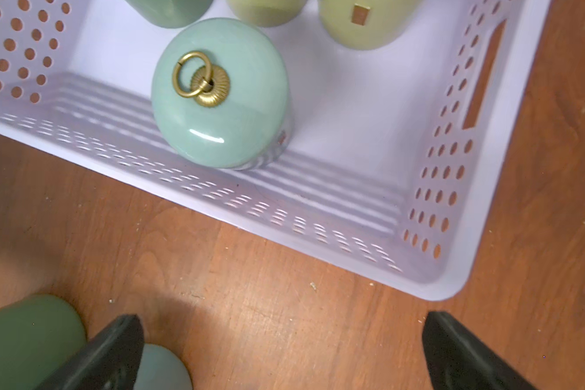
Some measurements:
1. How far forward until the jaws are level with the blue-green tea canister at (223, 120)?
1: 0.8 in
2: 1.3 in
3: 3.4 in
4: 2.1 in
3
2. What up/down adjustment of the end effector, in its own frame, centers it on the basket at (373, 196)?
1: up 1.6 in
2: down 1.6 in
2
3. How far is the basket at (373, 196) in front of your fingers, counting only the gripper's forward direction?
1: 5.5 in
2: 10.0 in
1
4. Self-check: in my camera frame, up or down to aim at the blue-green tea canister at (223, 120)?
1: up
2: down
1
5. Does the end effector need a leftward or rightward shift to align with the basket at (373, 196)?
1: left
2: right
2
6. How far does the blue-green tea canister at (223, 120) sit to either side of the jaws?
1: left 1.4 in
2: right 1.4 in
1
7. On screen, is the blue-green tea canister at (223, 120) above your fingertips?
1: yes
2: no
1
